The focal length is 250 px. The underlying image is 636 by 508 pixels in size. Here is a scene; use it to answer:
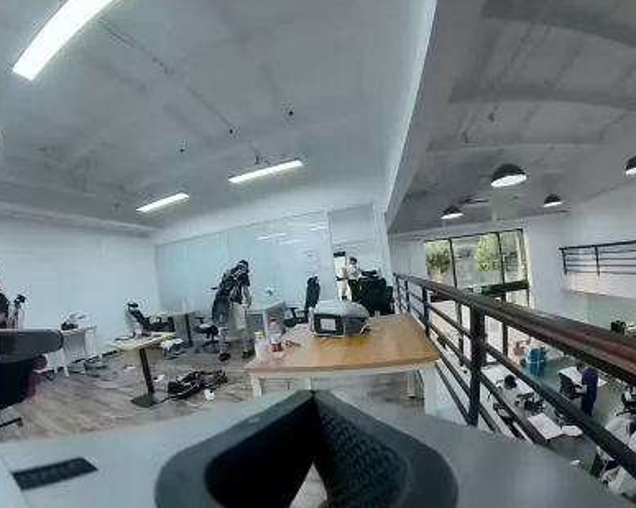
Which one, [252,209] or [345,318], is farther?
[252,209]

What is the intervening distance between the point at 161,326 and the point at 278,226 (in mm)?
3553

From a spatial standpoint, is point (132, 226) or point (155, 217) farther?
point (155, 217)

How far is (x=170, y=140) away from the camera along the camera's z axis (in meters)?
3.76

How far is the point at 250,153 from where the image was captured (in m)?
4.59

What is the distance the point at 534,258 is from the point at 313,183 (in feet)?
21.37

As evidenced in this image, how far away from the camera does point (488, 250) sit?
6.58 meters

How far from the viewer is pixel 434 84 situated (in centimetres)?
116.9

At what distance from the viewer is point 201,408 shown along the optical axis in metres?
2.12

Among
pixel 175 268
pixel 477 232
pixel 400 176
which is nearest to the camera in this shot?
pixel 400 176

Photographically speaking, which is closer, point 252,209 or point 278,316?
point 278,316

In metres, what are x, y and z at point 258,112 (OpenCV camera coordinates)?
(-0.908, -2.189, 3.539)

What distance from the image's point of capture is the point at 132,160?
400.9 cm

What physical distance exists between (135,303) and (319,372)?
577.3 centimetres

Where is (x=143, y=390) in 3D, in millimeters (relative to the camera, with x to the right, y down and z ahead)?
(-2238, 1716, 2538)

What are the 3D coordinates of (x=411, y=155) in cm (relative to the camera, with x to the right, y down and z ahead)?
(84.5, -90.1, 211.3)

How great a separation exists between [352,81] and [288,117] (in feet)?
3.85

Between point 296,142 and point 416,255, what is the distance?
4.68 m

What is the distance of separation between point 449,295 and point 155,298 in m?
6.46

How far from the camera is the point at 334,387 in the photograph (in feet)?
7.84

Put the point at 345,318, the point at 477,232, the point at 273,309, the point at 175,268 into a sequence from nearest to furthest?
the point at 345,318
the point at 273,309
the point at 175,268
the point at 477,232

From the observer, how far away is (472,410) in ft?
3.56

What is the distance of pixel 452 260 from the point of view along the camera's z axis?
6.81m
